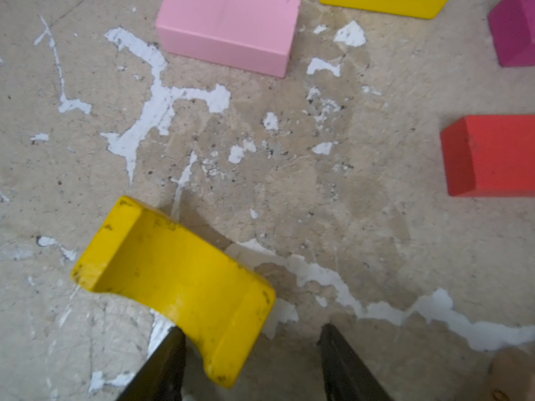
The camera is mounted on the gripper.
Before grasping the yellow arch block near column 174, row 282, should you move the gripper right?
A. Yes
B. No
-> B
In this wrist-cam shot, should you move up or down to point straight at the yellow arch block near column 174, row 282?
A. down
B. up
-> B
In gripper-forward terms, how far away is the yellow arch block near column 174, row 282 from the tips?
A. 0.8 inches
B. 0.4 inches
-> B
